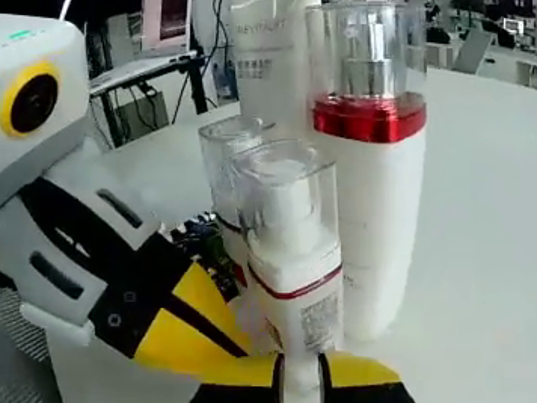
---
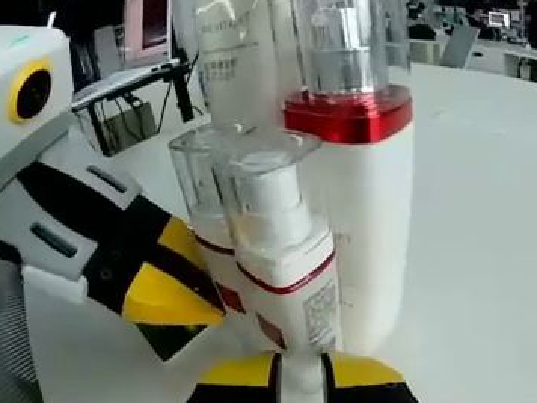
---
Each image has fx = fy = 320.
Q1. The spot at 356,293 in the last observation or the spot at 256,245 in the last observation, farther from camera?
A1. The spot at 356,293 in the last observation.

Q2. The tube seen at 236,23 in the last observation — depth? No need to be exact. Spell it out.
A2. One hundred eight millimetres.

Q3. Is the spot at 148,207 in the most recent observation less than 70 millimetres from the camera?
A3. No.

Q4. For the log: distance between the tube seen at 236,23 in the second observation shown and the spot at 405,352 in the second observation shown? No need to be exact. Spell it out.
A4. One hundred seventy-three millimetres.

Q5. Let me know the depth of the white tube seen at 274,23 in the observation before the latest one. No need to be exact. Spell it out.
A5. One hundred eighteen millimetres.

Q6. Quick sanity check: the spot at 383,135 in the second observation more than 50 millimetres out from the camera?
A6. Yes.

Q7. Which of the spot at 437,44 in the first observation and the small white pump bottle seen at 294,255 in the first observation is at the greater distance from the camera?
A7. The spot at 437,44 in the first observation.

